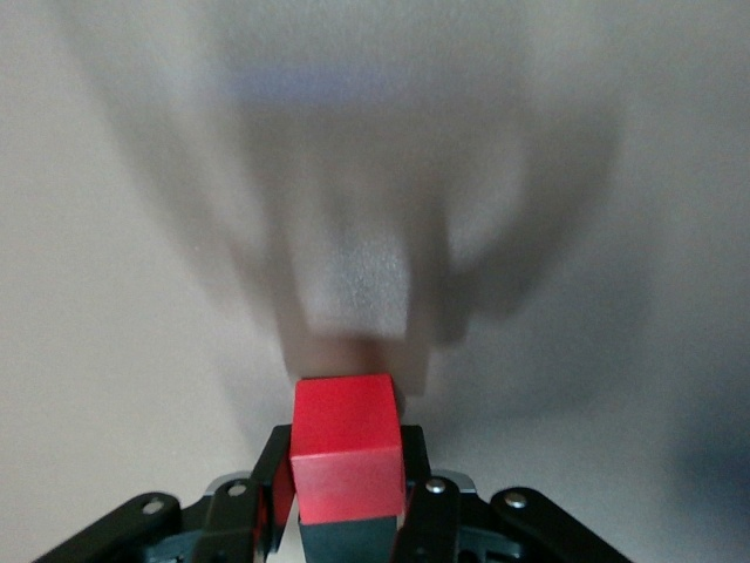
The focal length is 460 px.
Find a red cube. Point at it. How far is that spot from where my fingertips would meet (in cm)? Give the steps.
Where the fingertips would meet: at (348, 448), depth ≈ 16.4 cm
Red cube: at (345, 454), depth ≈ 13.4 cm
Forward = object depth - fingertip depth = 13.4 - 16.4 = -3.0 cm
Right of the fingertips ≈ 0.1 cm
Down from the fingertips ≈ -0.9 cm
Straight-line distance = √(forward² + right² + down²) = √((-3.0)² + 0.1² + (-0.9)²) = 3.1 cm
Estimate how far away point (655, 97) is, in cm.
12.0
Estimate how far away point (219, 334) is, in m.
0.165
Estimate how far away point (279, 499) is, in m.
0.130
